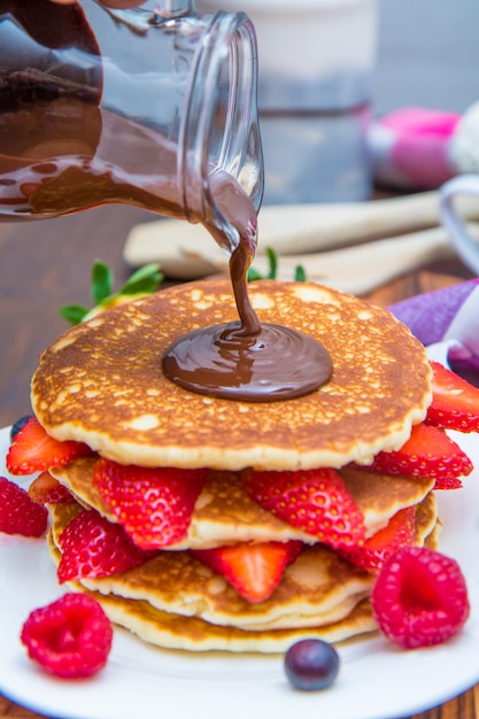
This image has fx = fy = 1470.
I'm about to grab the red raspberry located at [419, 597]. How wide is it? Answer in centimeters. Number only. 2.3
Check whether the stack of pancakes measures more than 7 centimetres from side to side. Yes.
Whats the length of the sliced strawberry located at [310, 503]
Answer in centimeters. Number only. 3.2
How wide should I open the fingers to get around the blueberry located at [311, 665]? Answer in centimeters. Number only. 1.2
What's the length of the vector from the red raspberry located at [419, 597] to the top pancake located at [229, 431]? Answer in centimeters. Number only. 6.2
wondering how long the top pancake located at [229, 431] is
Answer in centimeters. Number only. 10.5
